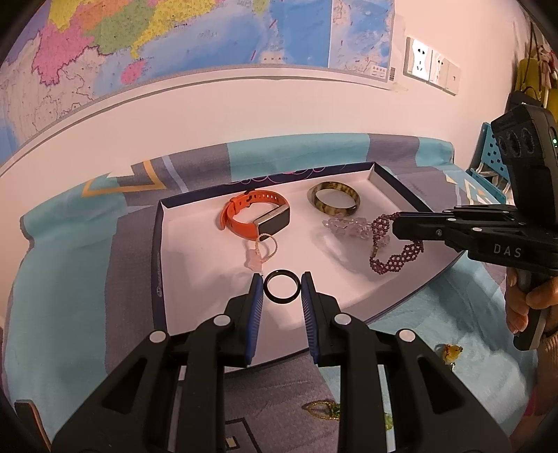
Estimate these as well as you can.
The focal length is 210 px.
**Question:** Would you mind estimating how wide the orange watch is (millimetres)?
**Answer:** approximately 71 mm

**Question:** The orange watch — depth (millimetres)?
**Answer:** approximately 206 mm

**Question:** Determine the distance from the orange watch seen at 272,222 to the shallow white-lined tray seen at 202,258. Answer in millimetres.
**Answer:** approximately 76 mm

**Question:** Tell me how far into the scene the shallow white-lined tray sits, measured from the camera. Answer in millimetres.
**Answer:** approximately 192 mm

